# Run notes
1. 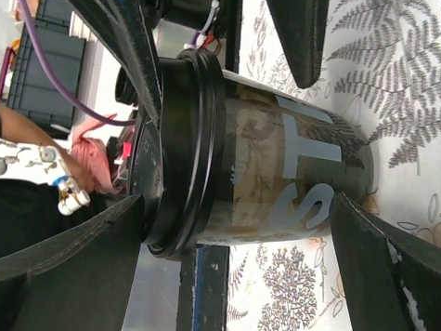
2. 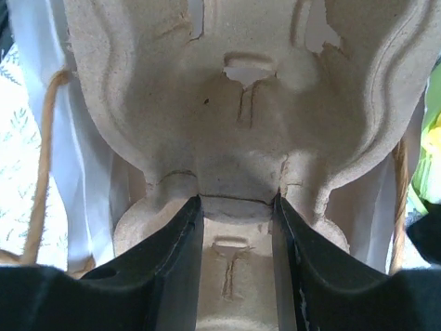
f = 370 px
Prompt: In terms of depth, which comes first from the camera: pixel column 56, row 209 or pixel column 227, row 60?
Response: pixel column 227, row 60

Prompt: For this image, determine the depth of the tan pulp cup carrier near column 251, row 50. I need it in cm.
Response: approximately 13.7 cm

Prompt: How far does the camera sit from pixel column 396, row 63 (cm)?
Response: approximately 10.4 cm

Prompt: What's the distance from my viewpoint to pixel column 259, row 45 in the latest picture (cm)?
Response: approximately 13.6 cm

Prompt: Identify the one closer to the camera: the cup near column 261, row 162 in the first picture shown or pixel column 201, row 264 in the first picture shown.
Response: the cup near column 261, row 162 in the first picture shown

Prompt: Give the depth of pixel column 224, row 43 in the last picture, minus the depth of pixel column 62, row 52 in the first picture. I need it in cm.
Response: -212.6 cm

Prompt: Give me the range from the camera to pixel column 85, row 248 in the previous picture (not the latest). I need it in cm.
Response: approximately 9.4 cm

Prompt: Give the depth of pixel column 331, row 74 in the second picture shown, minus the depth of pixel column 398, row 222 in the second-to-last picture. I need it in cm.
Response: -2.6 cm

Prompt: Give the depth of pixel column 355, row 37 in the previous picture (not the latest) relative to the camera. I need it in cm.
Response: approximately 19.5 cm

